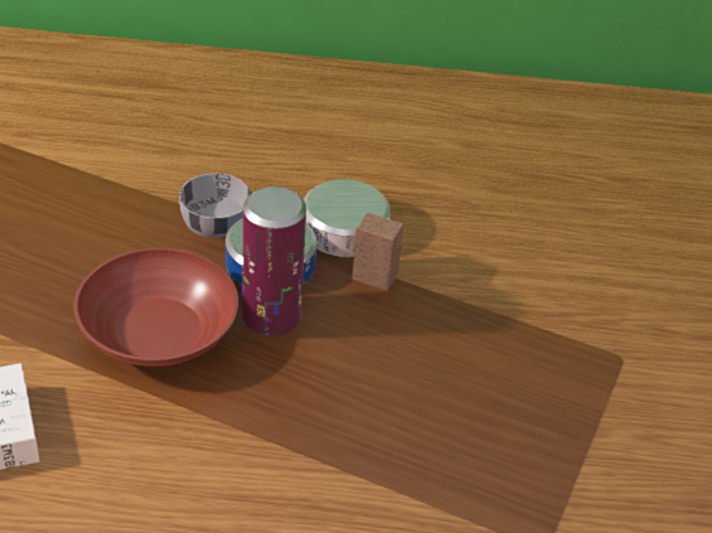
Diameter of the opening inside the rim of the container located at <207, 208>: 6.7 cm
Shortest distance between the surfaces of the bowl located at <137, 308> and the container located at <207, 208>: 6.4 cm
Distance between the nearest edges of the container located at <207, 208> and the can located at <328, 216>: 5.1 cm
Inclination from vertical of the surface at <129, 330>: 90 deg
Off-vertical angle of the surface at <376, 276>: 0 deg
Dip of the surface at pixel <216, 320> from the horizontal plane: 40 deg
